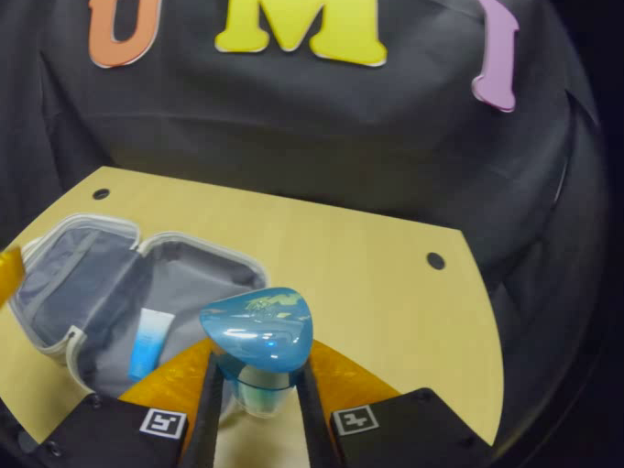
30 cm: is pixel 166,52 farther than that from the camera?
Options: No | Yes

Yes

